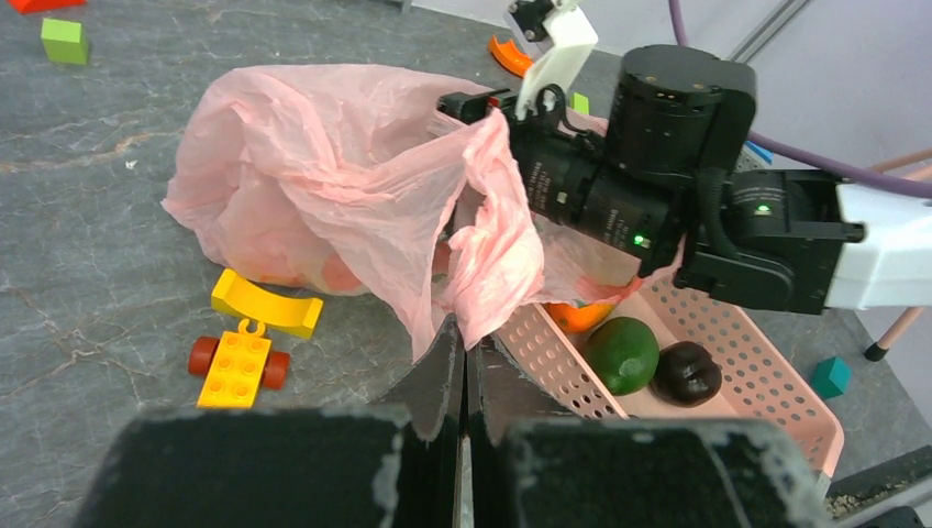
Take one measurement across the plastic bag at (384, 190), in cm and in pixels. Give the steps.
True span ≈ 28.3 cm
Opposite edges: (199, 103), (613, 299)
Apparent span = sqrt((613 - 199)^2 + (299 - 103)^2) = 458 px
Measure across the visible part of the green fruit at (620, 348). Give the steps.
True span ≈ 6.2 cm
Opposite edges: (602, 325), (647, 382)
Apparent span = sqrt((647 - 602)^2 + (382 - 325)^2) = 73 px
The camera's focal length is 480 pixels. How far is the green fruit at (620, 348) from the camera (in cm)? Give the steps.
Distance from the camera = focal length * true span / apparent span = 480 * 6.2 / 73 = 40.8 cm
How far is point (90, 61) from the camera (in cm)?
42.0
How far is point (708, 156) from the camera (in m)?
0.245
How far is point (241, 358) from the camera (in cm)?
31.9
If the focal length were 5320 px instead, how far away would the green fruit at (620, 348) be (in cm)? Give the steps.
Distance from the camera = focal length * true span / apparent span = 5320 * 6.2 / 73 = 451.8 cm
